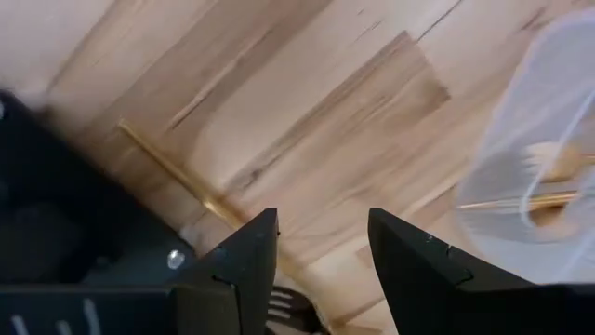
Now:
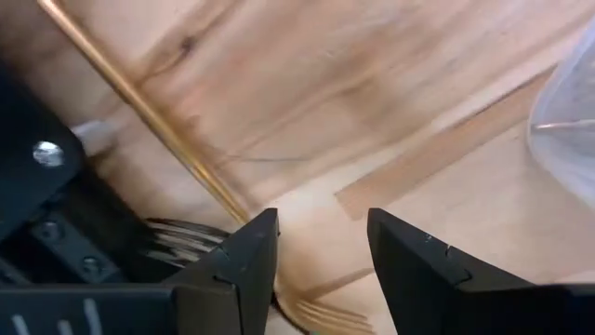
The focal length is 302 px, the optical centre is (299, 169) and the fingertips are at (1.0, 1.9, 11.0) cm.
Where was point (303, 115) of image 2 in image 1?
[332, 208]
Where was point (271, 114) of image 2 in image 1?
[311, 209]
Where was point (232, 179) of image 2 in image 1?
[287, 251]
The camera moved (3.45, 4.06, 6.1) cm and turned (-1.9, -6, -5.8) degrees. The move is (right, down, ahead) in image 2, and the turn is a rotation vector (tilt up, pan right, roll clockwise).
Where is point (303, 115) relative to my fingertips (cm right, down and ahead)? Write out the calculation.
In image 1: (332, 208)
Lens distortion: small
Corrected for the turn = (332, 208) rotated by (1.9, 6, 5.8) degrees = (361, 203)
Disparity in y = 203 − 115 = 88 px
Pixels from centre = 203 − 169 = 34 px
Depth = (focal length × move down − pixels from centre × move ahead) ÷ disparity = (302 × 4.06 − 34 × 6.1) ÷ 88 = (1226.12 − 207.4) ÷ 88 = 1018.72 ÷ 88 = 11.6 cm
Right of the camera = (x − centre x) × depth ÷ focal length = (303 − 299) × 11.6 ÷ 302 = 0.2 cm
Down from the camera = (y − centre y) × depth ÷ focal length = (115 − 169) × 11.6 ÷ 302 = -2.1 cm
Offset = (right, down, depth) − fingertips = (0.2, -2.1, 11.6) − (1.0, 1.9, 11.0) = (-0.8, -4.0, 0.6) cm
Would the fingertips close on that exact spot? no
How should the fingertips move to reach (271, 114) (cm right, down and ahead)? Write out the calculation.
In image 1: (311, 209)
Lens distortion: small
Corrected for the turn = (311, 209) rotated by (1.9, 6, 5.8) degrees = (339, 202)
Disparity in y = 202 − 114 = 88 px
Pixels from centre = 202 − 169 = 33 px
Depth = (focal length × move down − pixels from centre × move ahead) ÷ disparity = (302 × 4.06 − 33 × 6.1) ÷ 88 = (1226.12 − 201.3) ÷ 88 = 1024.82 ÷ 88 = 11.6 cm
Right of the camera = (x − centre x) × depth ÷ focal length = (271 − 299) × 11.6 ÷ 302 = -1.1 cm
Down from the camera = (y − centre y) × depth ÷ focal length = (114 − 169) × 11.6 ÷ 302 = -2.1 cm
Offset = (right, down, depth) − fingertips = (-1.1, -2.1, 11.6) − (1.0, 1.9, 11.0) = (-2.1, -4.0, 0.6) cm
Would the fingertips close on that exact spot? no
